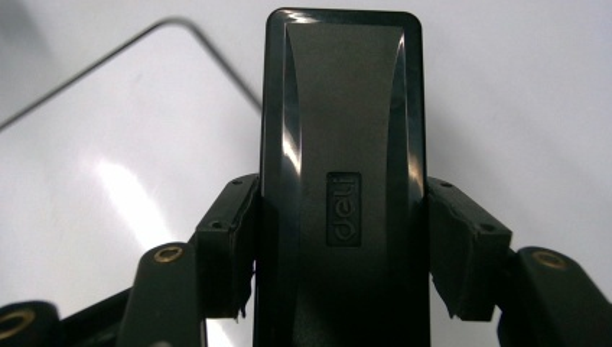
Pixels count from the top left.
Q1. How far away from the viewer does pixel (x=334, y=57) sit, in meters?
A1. 0.082 m

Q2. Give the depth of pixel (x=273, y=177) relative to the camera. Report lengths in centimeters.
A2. 7.9 cm

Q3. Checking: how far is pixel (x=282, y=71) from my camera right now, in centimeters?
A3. 8.2 cm

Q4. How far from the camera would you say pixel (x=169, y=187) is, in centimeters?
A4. 16.8 cm

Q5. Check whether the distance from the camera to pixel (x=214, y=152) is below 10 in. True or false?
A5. true

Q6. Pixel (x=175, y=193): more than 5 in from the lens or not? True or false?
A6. true

